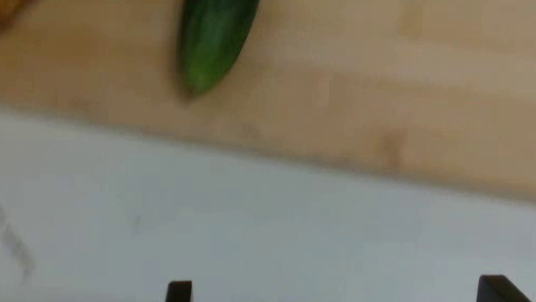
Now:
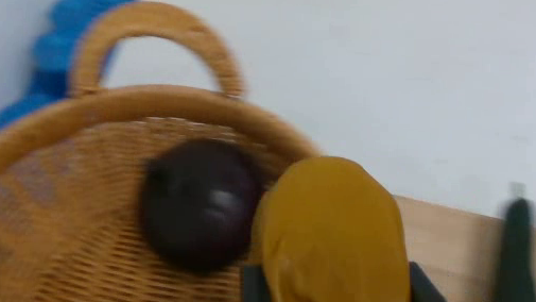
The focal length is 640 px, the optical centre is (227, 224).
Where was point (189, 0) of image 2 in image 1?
out of view
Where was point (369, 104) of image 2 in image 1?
out of view
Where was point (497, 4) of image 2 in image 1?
out of view
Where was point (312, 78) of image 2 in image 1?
out of view
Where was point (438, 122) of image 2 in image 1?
out of view
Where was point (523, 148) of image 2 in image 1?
out of view
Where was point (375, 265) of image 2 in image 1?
out of view
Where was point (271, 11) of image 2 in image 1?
out of view
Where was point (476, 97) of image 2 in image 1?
out of view
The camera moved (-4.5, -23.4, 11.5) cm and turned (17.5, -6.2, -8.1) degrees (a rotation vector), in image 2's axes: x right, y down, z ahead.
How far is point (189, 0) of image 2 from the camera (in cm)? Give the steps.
In image 1: out of view, so can't triangulate
Estimated depth: about 55.3 cm
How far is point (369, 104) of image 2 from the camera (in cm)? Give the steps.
In image 1: out of view, so can't triangulate
Estimated depth: about 48.3 cm
